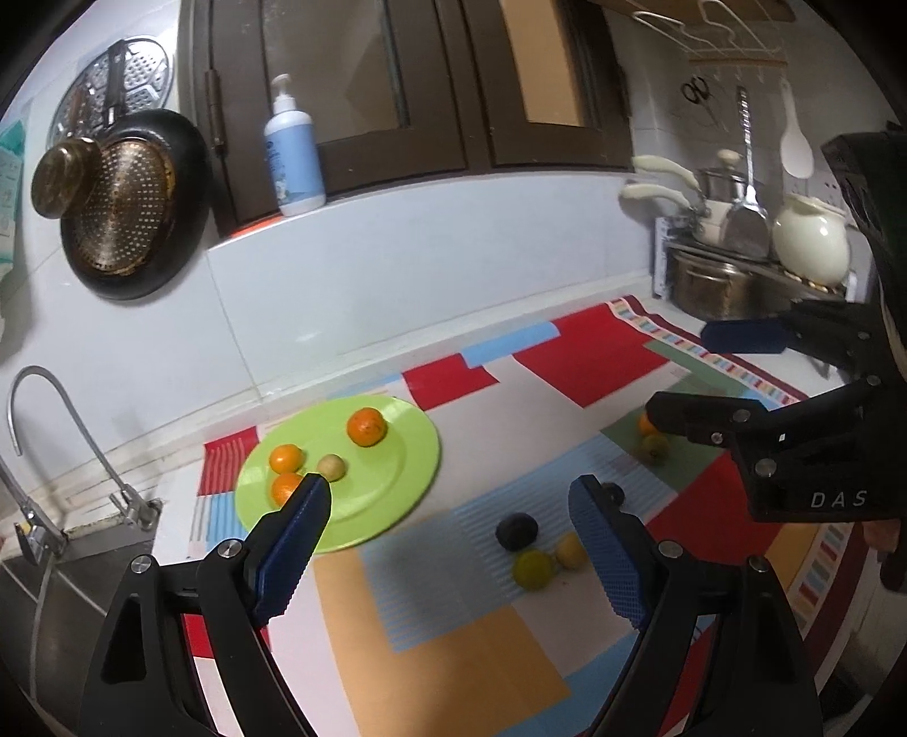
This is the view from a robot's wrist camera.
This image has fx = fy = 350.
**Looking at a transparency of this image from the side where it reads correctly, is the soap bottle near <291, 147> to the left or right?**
left

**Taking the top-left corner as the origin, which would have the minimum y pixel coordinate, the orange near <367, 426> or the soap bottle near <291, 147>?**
the soap bottle

